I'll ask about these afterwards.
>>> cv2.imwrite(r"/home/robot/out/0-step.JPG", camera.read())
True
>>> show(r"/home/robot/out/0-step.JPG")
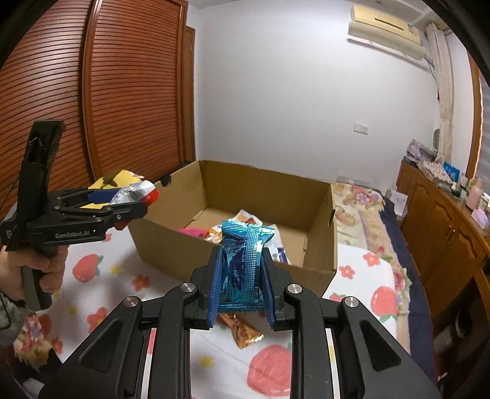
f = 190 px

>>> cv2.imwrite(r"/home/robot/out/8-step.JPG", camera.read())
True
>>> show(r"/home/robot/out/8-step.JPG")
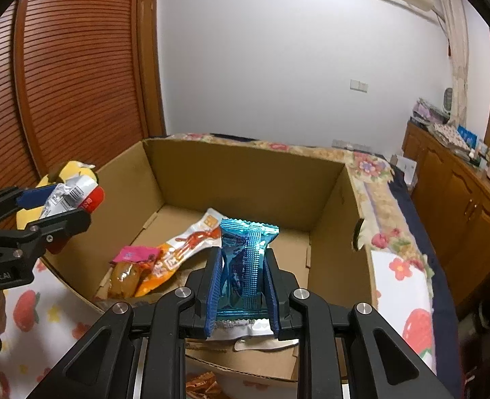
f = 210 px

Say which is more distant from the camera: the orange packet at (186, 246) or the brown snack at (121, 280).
the orange packet
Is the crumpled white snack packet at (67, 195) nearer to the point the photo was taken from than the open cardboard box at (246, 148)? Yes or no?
yes
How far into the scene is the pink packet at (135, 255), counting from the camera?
24.9 cm
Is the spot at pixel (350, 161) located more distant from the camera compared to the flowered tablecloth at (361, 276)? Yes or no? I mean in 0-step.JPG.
yes
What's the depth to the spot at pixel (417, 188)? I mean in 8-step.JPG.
132.4 cm
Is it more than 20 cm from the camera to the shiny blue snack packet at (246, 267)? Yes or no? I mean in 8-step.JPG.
no
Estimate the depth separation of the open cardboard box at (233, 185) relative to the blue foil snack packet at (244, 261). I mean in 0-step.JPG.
31.9 cm
